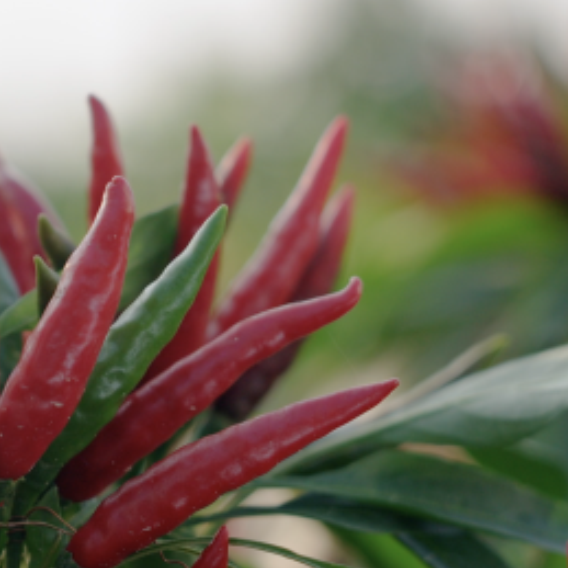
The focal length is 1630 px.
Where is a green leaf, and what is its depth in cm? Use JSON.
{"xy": [531, 389], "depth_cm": 27.8}
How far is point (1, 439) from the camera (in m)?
0.241
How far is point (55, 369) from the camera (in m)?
0.236
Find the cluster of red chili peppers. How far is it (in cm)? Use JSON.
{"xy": [42, 395], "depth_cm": 23.7}
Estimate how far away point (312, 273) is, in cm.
30.7
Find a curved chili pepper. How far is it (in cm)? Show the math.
Pixel: (209, 472)
Edges: (69, 551), (398, 380)
Size in pixels = √((398 − 69)² + (551 − 380)²) = 371 px
Physical size ≈ 5.7 cm
Depth = focal length × physical size / size in pixels = 1630 × 5.7 / 371 = 25.0 cm
